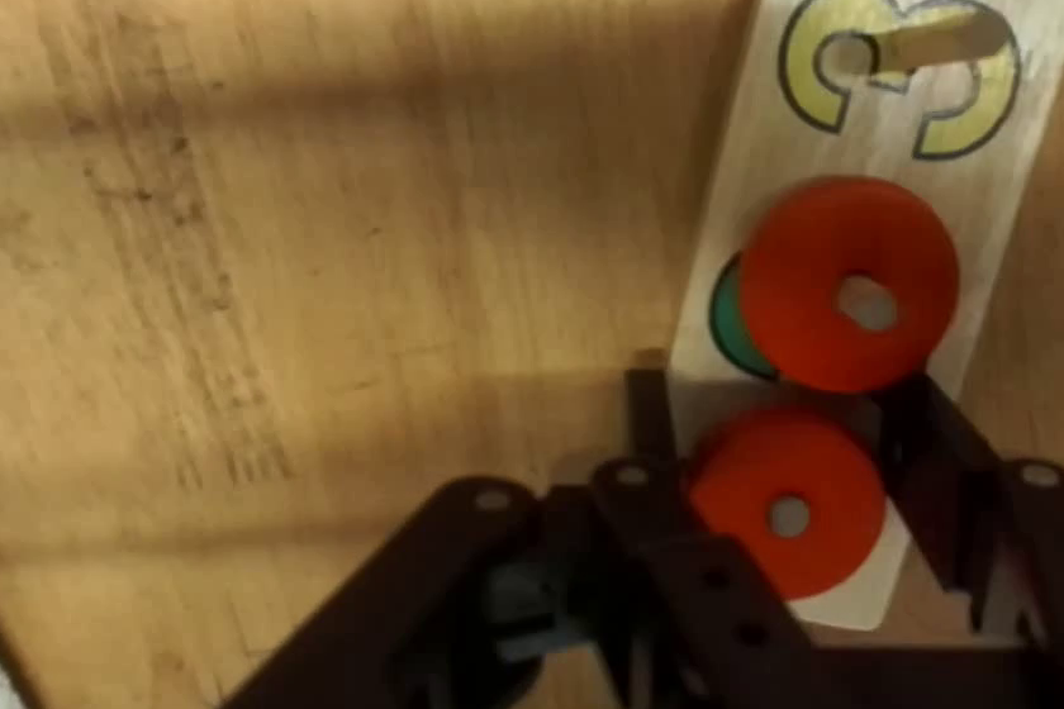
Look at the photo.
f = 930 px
After a pan to centre the red disc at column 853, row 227 that goes twice as far as needed, on which side of centre does the red disc end up, right or left?
[A] left
[B] right
A
In photo terms, if a rope tied to the red disc is pulled rightwards, does the red disc move away from the centre or toward the centre?
[A] away from the centre
[B] toward the centre
A
